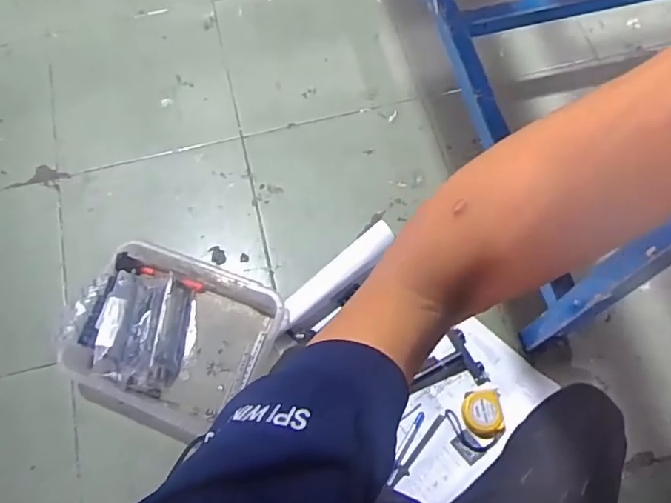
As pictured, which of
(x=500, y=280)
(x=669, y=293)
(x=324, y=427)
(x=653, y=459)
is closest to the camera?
(x=324, y=427)

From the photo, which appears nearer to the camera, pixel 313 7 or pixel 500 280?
pixel 500 280

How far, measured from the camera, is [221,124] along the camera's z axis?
1177mm

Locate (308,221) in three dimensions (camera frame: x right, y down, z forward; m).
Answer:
(-0.053, -0.059, 1.100)

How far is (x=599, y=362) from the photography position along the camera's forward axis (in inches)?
38.42

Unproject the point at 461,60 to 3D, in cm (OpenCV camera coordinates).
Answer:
(22.5, -34.1, 102.4)

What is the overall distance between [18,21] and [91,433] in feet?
3.076

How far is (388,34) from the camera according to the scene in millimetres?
1295

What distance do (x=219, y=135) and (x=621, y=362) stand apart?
0.869m

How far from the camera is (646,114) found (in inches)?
8.12

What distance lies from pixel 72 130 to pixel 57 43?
0.268 meters

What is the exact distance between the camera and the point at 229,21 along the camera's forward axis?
1290mm

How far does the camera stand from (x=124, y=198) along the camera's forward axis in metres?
1.091

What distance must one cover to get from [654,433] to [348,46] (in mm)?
965

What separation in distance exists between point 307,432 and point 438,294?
0.098 meters

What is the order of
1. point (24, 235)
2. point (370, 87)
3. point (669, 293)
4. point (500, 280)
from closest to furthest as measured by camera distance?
1. point (500, 280)
2. point (669, 293)
3. point (370, 87)
4. point (24, 235)

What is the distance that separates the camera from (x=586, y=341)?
38.86 inches

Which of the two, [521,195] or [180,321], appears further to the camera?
[180,321]

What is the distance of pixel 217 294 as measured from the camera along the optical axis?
3.229ft

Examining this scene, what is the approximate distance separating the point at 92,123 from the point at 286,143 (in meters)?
0.397

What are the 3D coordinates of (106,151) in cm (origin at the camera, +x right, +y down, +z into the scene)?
(-46.2, -20.1, 112.3)

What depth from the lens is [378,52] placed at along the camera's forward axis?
1.276 metres

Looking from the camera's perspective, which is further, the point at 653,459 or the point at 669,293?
the point at 669,293
